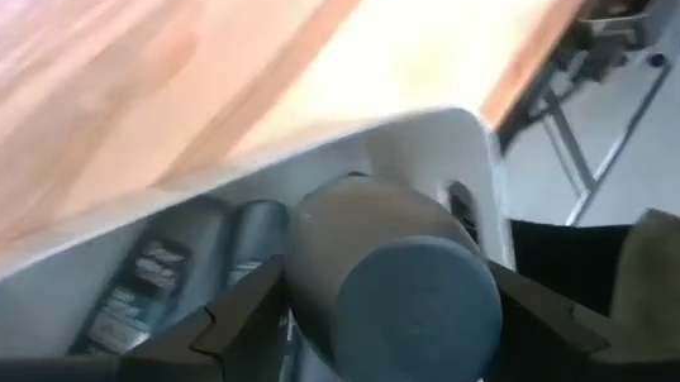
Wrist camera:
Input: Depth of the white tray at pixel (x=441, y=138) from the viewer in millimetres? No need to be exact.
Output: 172 millimeters
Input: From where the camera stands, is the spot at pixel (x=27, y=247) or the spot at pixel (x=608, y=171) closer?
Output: The spot at pixel (x=27, y=247)
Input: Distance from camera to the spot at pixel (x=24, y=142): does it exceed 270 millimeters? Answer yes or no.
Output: No
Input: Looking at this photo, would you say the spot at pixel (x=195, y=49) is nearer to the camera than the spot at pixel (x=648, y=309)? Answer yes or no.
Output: Yes
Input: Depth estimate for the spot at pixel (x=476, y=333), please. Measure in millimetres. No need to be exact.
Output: 73 millimeters
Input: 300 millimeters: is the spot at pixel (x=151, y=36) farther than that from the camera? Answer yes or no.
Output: No
